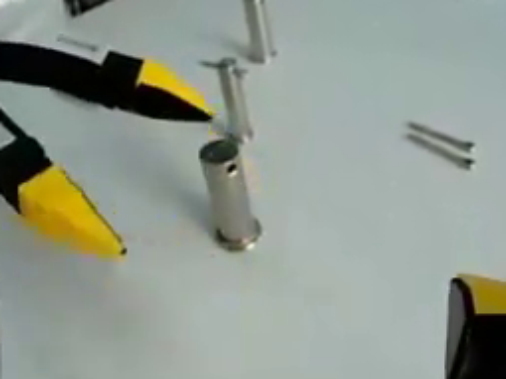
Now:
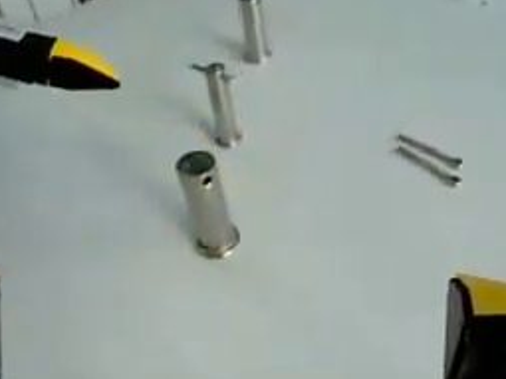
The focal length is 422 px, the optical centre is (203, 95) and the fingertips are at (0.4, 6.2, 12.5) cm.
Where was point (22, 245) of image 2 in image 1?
[34, 242]
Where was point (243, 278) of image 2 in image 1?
[261, 271]
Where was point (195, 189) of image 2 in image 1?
[218, 178]
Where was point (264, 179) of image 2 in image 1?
[282, 171]
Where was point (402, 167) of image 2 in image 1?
[414, 153]
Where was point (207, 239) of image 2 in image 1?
[228, 231]
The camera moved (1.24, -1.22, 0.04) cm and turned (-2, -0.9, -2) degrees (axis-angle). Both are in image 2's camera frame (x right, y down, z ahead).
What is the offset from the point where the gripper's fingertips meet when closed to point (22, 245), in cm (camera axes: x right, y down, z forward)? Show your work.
Same point in image 1: (34, 242)
Lens distortion: too large to triangulate
Depth ≈ 25.2 cm
Right of the camera ≈ -12.1 cm
Down from the camera ≈ 10.0 cm
Offset = (right, down, depth) - fingertips = (-12.1, 10.0, 25.2) - (0.4, 6.2, 12.5) = (-12.5, 3.8, 12.7) cm
Between the fingers? no
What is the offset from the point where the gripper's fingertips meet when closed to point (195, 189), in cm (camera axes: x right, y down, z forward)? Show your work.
Same point in image 1: (218, 178)
Lens distortion: small
With the camera's turn undone = (218, 178) rotated by (2, 0.9, 2) degrees = (222, 163)
Parallax in x = 222 - 195 = 27 px
Pixels from centre = 222 - 203 = 19 px
Depth = (focal length · move right - pixels from centre · move ahead) / parallax = (422 · 1.24 - 19 · 0.04) / 27 = (523.28 - 0.76) / 27 = 522.52 / 27 = 19.4 cm
Right of the camera = (x - centre x) · depth / focal length = (195 - 203) · 19.4 / 422 = -0.4 cm
Down from the camera = (y - centre y) · depth / focal length = (189 - 95) · 19.4 / 422 = 4.3 cm
Offset = (right, down, depth) - fingertips = (-0.4, 4.3, 19.4) - (0.4, 6.2, 12.5) = (-0.8, -1.9, 6.9) cm
Between the fingers? no
